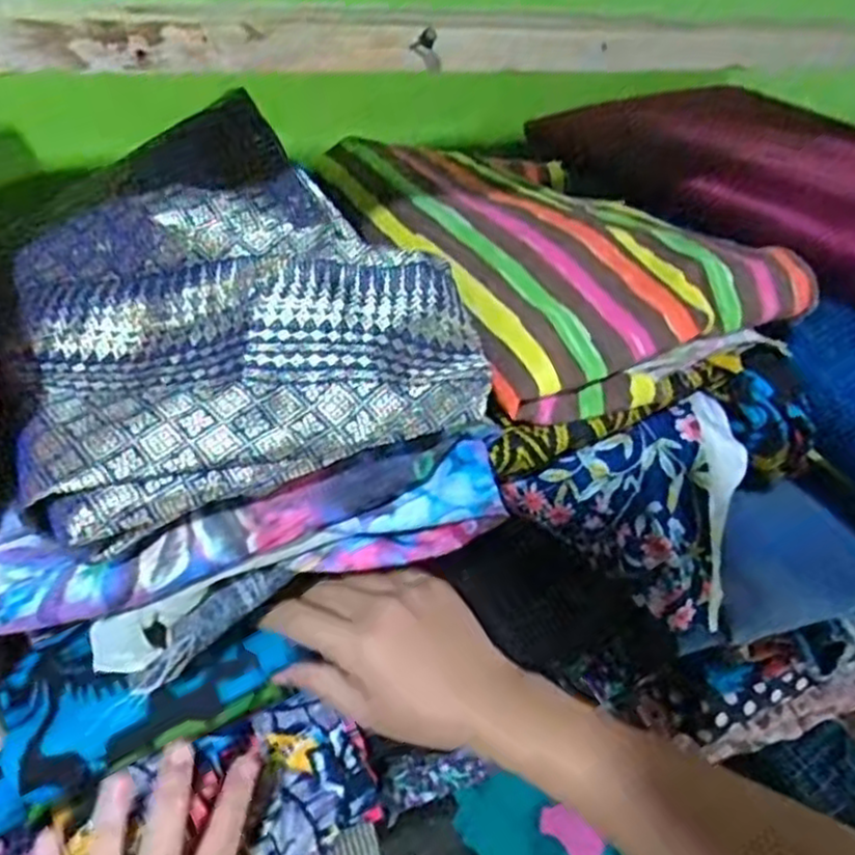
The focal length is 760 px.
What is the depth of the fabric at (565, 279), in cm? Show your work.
Opposite edges: (325, 152), (802, 315)
Real size ≈ 29.3 cm
Size in the image = √((802 - 325)² + (315 - 152)²) = 504 px
Depth = focal length × real size / size in the image = 760 × 29.3 / 504 = 44.2 cm
